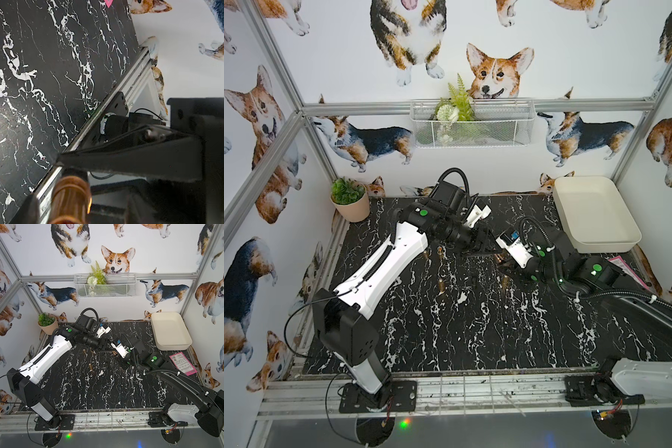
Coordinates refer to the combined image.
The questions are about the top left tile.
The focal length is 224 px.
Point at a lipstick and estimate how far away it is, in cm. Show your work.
Position in the image: (68, 217)
Edges: (47, 220), (87, 222)
Span in pixels = sqrt((87 - 47)^2 + (222 - 220)^2) = 40 px
Actual span ≈ 1.7 cm
Depth = focal length * actual span / span in pixels = 224 * 1.7 / 40 = 9.5 cm
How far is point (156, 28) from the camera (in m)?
0.673
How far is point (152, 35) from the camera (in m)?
0.692
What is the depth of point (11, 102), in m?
0.364
